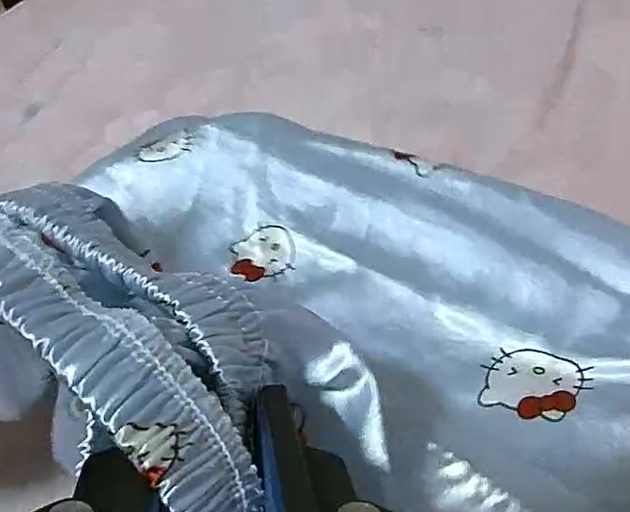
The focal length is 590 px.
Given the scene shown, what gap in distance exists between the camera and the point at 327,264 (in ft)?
0.703

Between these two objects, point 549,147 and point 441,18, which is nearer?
point 549,147

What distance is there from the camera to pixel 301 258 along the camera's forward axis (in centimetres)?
21.9

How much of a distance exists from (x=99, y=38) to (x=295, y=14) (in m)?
0.198

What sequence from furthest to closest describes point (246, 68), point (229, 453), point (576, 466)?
1. point (246, 68)
2. point (576, 466)
3. point (229, 453)

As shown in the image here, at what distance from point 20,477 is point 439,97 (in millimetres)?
269

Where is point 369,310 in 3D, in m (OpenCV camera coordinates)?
(0.018, 0.018, 0.197)

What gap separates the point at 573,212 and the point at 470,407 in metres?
0.077

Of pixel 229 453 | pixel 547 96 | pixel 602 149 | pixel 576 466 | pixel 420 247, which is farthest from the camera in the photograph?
pixel 547 96

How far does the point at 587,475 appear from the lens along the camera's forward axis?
0.142 metres

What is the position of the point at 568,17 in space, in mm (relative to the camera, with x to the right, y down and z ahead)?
(164, -146, 329)

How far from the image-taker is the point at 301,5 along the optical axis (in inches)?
16.69

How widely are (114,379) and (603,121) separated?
255 millimetres

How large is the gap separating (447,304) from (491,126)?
0.125m

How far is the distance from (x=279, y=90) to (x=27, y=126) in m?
0.209

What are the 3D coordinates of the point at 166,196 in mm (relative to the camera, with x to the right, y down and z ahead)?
(-64, -26, 254)

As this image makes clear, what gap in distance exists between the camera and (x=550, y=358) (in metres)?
0.169

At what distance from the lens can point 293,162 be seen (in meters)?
0.240

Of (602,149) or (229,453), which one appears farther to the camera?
(602,149)

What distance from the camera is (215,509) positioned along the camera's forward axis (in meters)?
0.087

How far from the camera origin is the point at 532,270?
18.3 cm

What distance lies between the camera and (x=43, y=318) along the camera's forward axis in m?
0.105

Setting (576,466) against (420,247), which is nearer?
(576,466)
